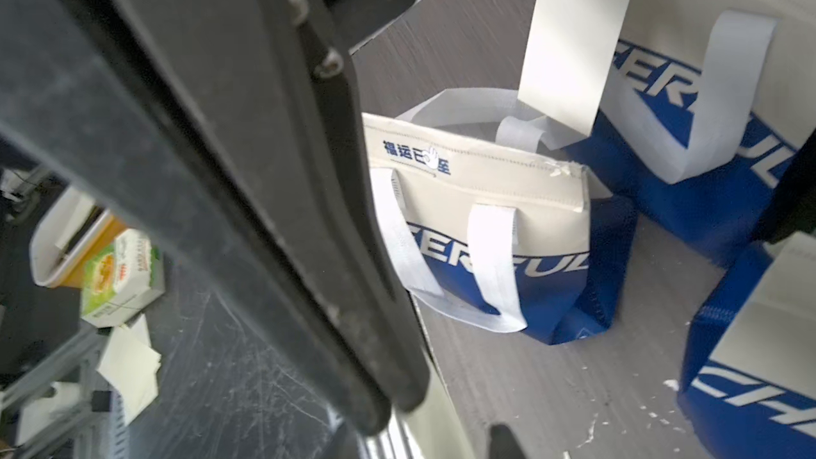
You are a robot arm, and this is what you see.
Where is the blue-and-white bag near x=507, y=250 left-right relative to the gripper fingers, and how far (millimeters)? Approximately 37 millimeters to the right.
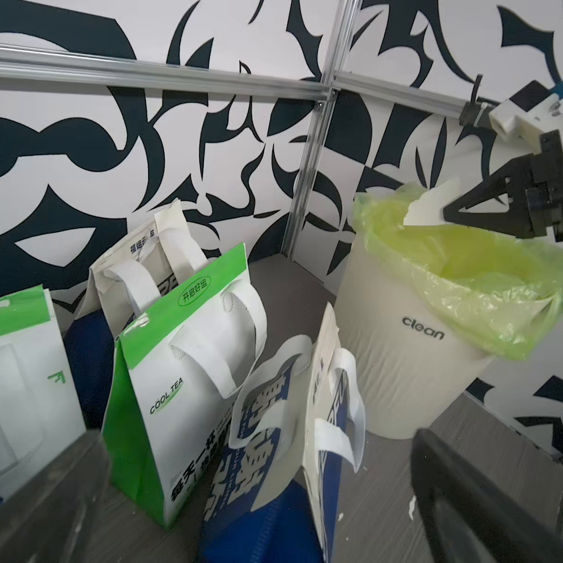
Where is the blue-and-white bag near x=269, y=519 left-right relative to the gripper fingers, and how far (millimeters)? Approximately 14 millimeters to the right.
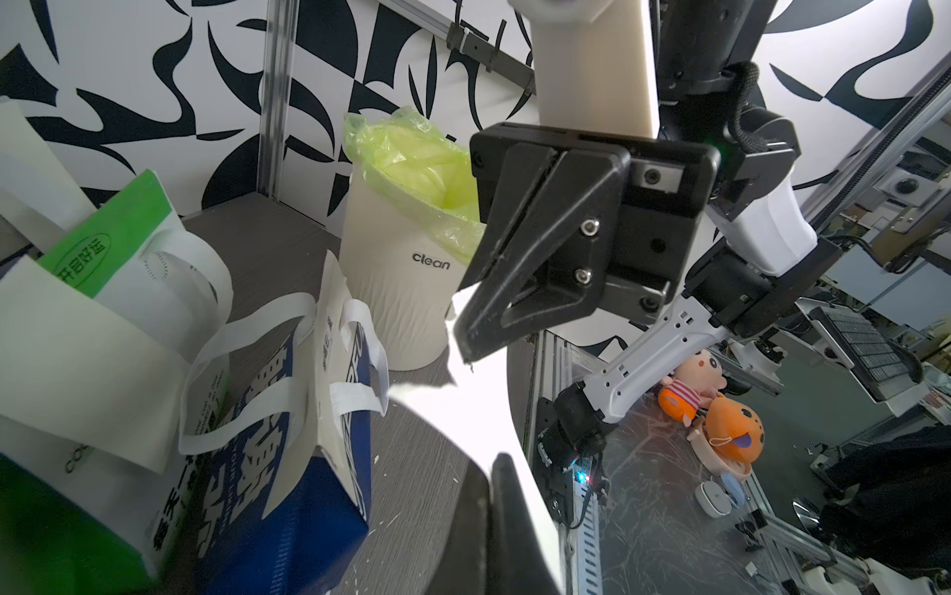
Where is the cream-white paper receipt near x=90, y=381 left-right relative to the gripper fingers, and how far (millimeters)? Approximately 228 millimeters to the left.
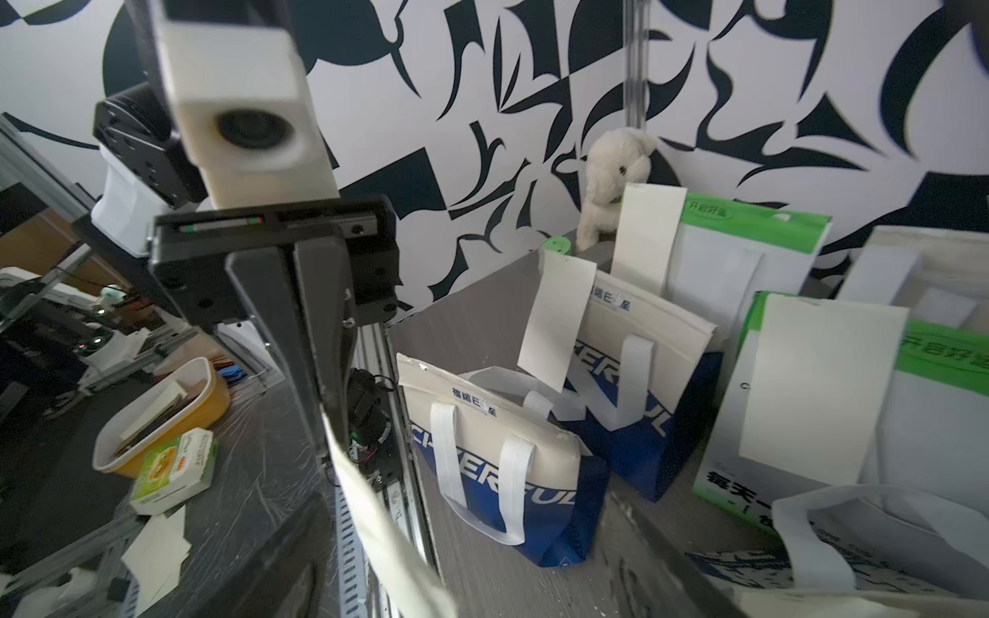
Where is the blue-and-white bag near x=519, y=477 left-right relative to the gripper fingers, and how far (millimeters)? Approximately 36 millimeters to the right.
